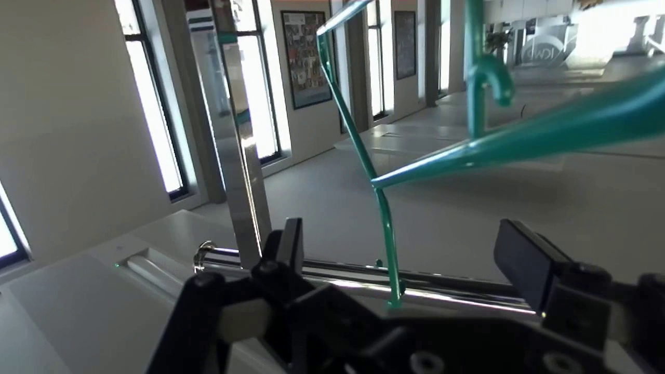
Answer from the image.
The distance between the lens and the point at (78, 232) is 2.99 metres.
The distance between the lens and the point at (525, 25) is 6.68 metres.
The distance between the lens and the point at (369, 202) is 3.52 metres.
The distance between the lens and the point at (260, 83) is 4.62 metres.
